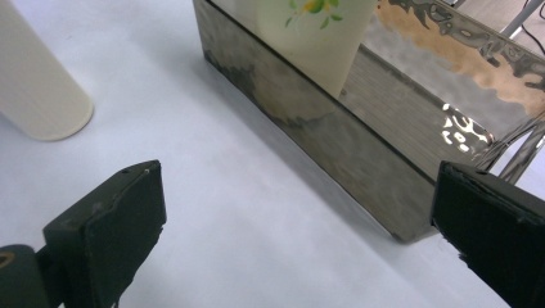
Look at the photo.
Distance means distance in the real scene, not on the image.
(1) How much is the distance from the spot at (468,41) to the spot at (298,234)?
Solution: 0.210 meters
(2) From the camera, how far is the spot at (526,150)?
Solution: 0.166 meters
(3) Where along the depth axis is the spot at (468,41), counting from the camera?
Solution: 0.229 meters
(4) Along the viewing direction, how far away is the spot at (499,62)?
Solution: 0.222 meters
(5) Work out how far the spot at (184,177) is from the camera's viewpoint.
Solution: 0.220 meters
